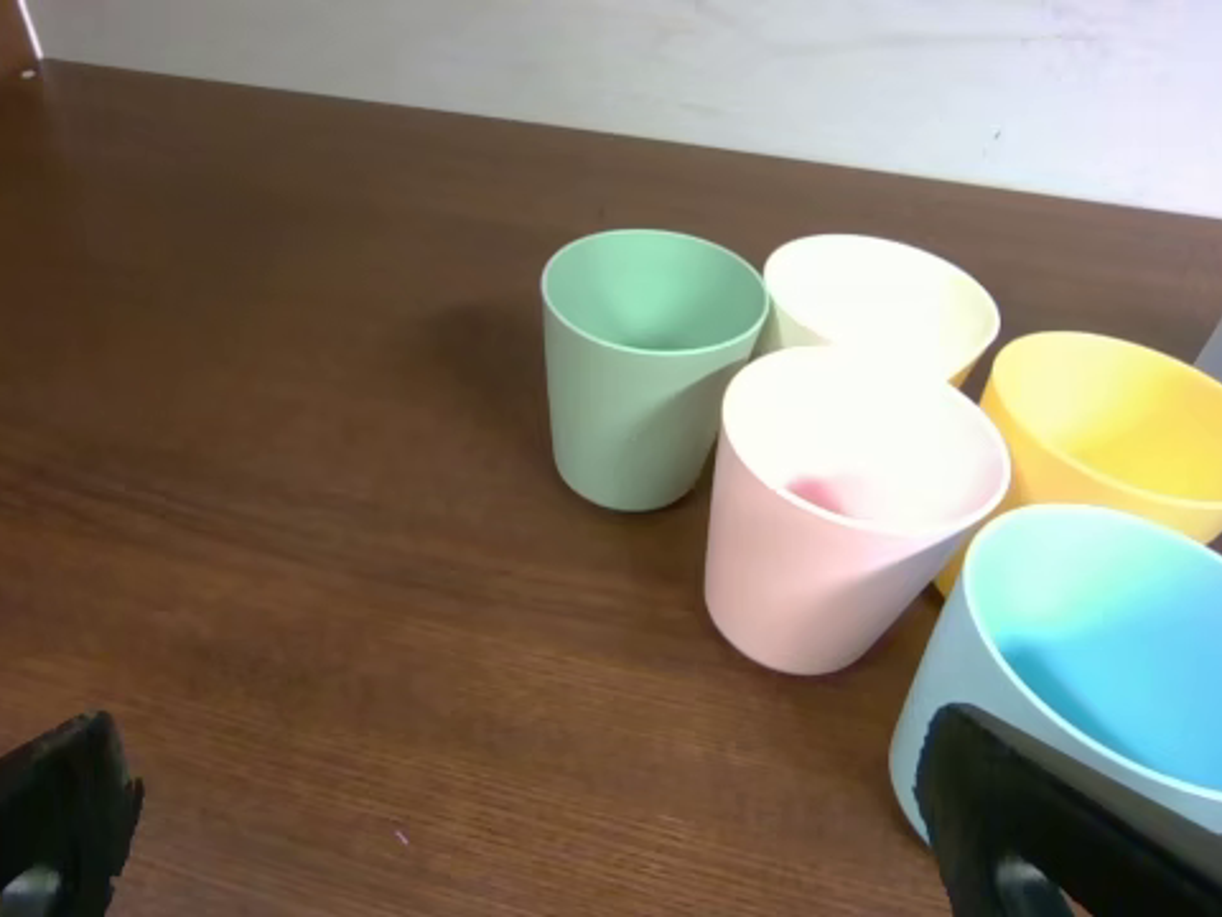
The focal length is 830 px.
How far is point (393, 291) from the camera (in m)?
0.422
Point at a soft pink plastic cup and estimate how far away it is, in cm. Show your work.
Pixel: (864, 475)
Endpoints: (712, 616), (922, 377)
Span in pixels = √((922 − 712)² + (616 − 377)²) = 318 px
Physical span ≈ 9.8 cm
Depth = focal length × physical span / span in pixels = 830 × 9.8 / 318 = 25.6 cm
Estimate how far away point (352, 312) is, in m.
0.407
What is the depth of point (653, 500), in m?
0.313
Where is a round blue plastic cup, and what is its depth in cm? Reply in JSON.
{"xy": [1118, 640], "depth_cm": 22.0}
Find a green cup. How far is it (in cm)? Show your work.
Pixel: (653, 294)
Endpoints: (655, 230), (655, 508)
Span in pixels = 508 − 230 = 278 px
Physical span ≈ 10.2 cm
Depth = focal length × physical span / span in pixels = 830 × 10.2 / 278 = 30.5 cm
